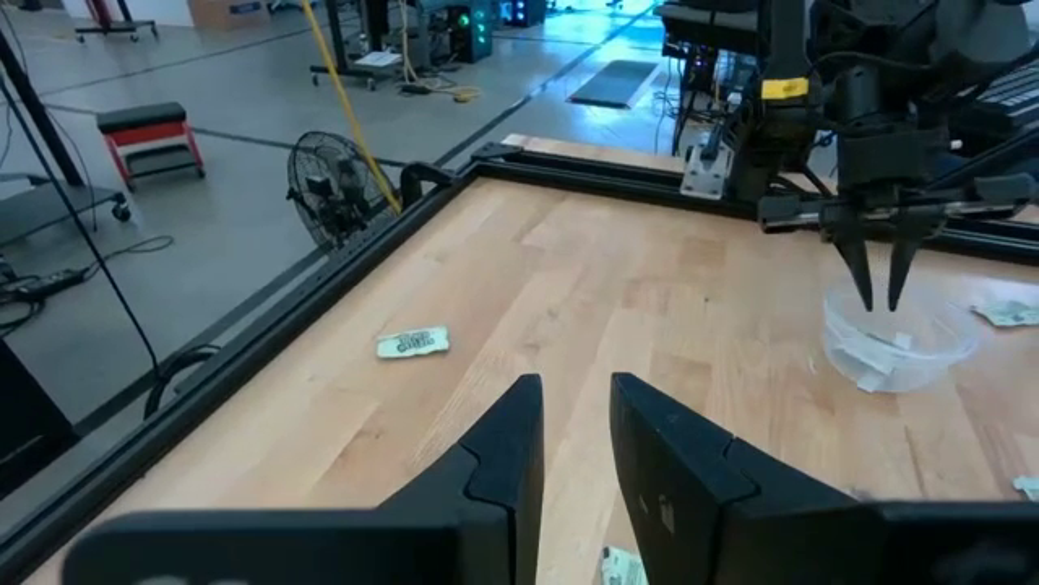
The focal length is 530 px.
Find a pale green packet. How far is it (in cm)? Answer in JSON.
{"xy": [416, 342], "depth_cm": 45.7}
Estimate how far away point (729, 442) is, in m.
0.07
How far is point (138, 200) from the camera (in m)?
2.68
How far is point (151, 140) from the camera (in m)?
2.81
